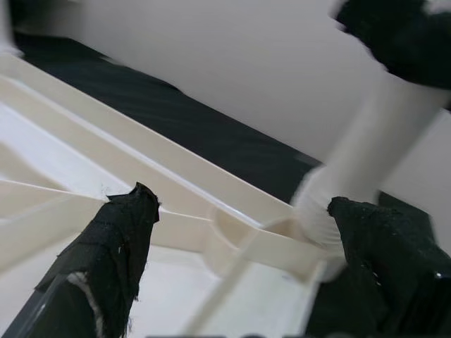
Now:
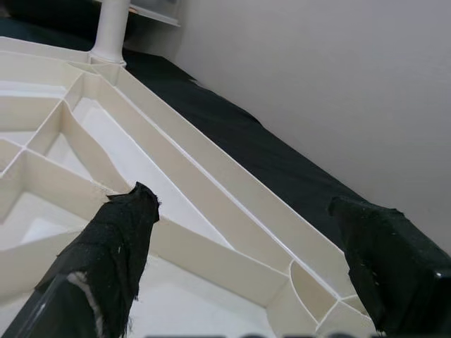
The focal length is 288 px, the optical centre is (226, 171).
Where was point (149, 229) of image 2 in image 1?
on the gripper
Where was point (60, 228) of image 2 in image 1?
out of view
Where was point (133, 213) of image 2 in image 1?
on the gripper
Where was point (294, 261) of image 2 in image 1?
[206, 209]
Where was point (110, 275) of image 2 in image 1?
on the gripper
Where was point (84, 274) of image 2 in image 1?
on the gripper
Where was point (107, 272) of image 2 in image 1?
on the gripper
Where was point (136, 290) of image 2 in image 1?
on the gripper
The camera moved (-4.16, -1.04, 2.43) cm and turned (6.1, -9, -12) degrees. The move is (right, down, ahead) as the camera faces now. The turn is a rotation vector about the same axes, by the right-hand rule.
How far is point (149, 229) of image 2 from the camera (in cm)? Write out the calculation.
Same point in image 1: it moves with the camera, so can't triangulate
Estimated depth: about 9.2 cm
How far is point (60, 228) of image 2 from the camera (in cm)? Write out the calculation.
Same point in image 1: out of view, so can't triangulate
Estimated depth: about 18.6 cm
